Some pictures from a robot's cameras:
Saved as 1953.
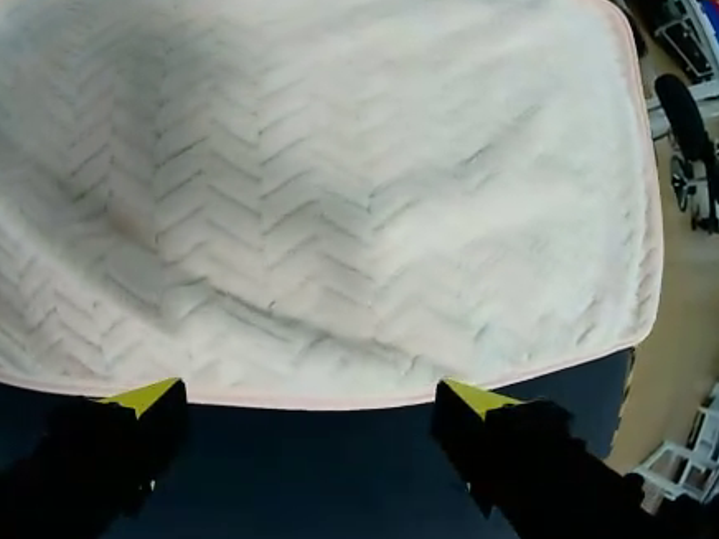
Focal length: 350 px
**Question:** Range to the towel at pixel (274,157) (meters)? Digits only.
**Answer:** 0.159

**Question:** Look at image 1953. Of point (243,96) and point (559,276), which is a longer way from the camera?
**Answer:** point (559,276)

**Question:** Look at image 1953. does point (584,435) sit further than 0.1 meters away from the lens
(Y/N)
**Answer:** Y

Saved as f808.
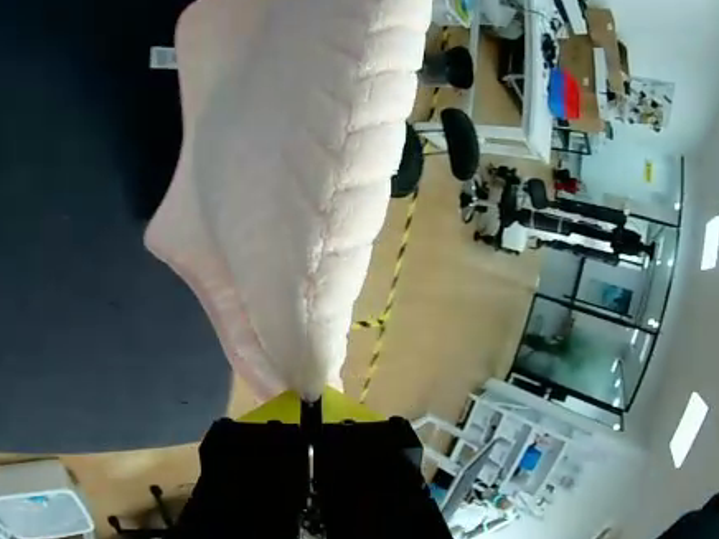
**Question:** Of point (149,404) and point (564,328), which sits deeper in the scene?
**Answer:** point (564,328)

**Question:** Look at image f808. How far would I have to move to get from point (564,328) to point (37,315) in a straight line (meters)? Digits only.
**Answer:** 4.549

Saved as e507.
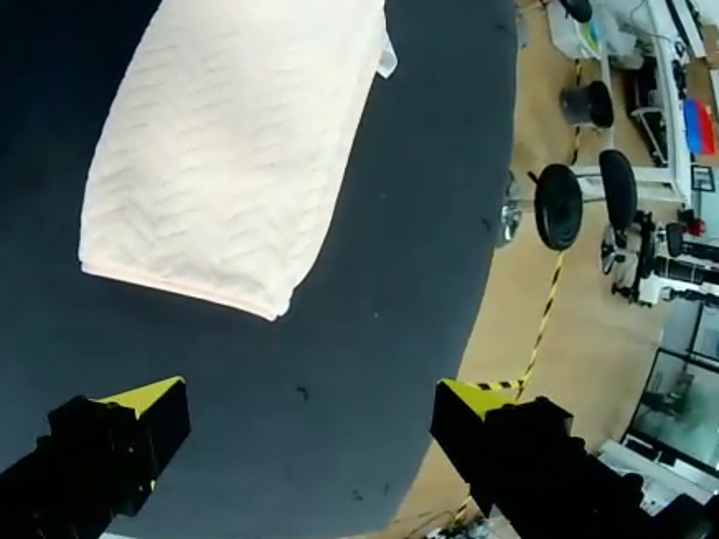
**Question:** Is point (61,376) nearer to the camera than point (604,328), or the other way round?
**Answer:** point (61,376)

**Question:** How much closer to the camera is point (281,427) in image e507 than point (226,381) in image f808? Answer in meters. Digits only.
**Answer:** 0.198

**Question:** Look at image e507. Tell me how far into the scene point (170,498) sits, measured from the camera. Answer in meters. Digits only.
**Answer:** 0.277

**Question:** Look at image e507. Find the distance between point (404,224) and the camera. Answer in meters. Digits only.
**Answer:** 0.337

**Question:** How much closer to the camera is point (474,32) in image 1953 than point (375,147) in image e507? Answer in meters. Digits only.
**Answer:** 0.124

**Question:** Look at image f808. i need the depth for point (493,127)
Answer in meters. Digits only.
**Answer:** 1.431

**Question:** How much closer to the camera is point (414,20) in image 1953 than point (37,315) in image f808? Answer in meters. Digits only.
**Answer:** 0.109

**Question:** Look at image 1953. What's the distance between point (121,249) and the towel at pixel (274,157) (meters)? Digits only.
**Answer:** 0.089

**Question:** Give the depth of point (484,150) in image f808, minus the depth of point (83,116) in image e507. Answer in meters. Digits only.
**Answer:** 1.559

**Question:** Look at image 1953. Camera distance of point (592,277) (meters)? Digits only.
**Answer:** 0.213

